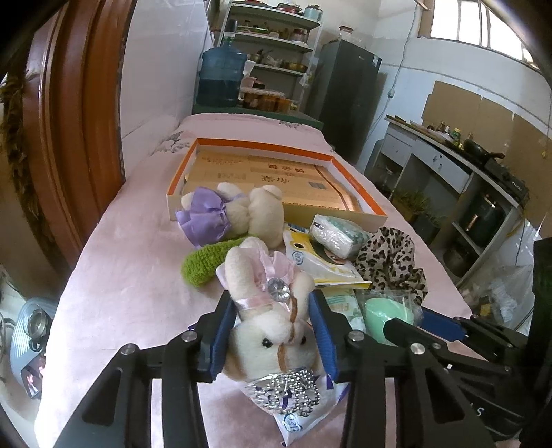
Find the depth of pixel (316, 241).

22.3 centimeters

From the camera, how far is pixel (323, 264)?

17.8 centimeters

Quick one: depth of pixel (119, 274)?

15.6 centimeters

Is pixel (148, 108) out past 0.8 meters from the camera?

no

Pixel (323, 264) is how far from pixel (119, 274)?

18.6 centimeters

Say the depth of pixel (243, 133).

56.6 centimeters

